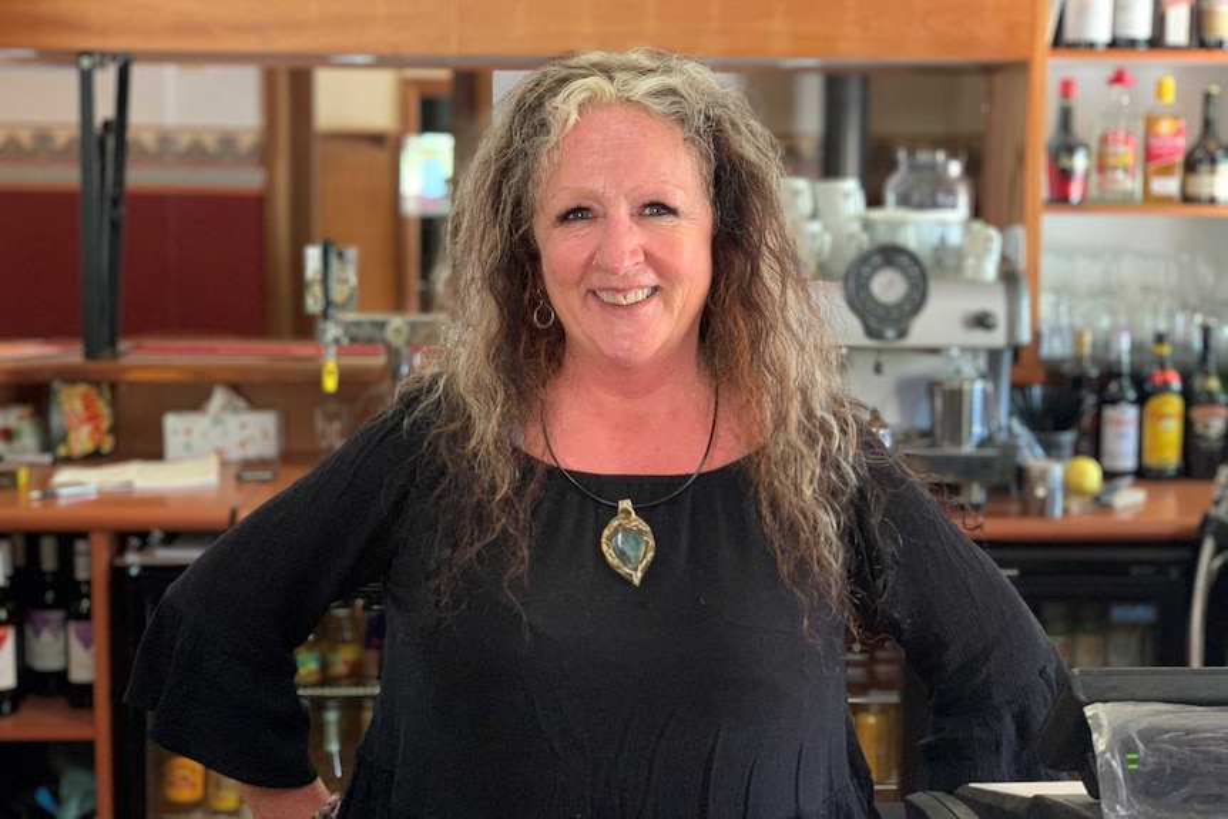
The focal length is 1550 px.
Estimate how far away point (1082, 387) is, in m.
3.775
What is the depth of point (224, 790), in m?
3.338
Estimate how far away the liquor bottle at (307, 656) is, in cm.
329.3
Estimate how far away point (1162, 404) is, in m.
3.641
